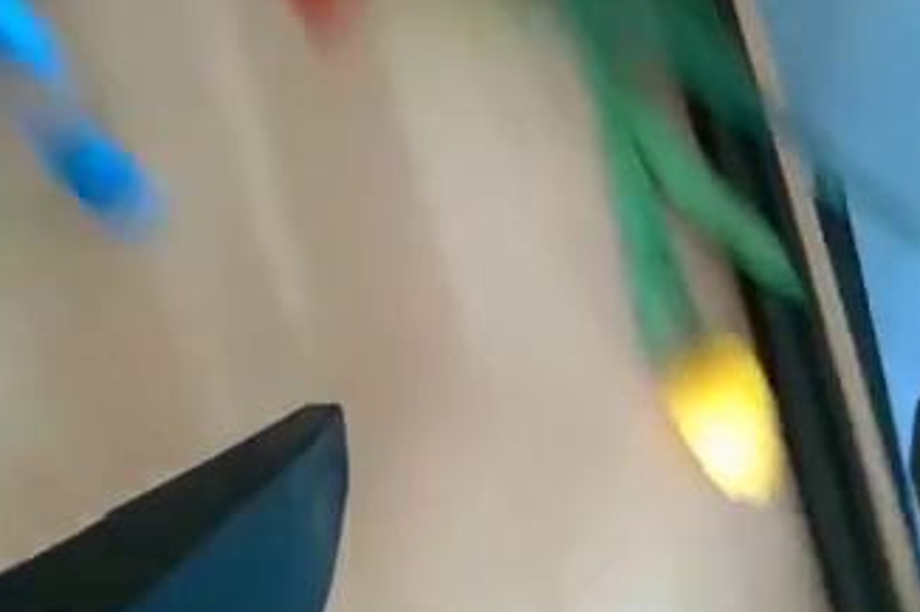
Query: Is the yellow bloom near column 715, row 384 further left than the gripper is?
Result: no
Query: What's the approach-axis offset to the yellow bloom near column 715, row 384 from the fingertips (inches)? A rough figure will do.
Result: 8 inches
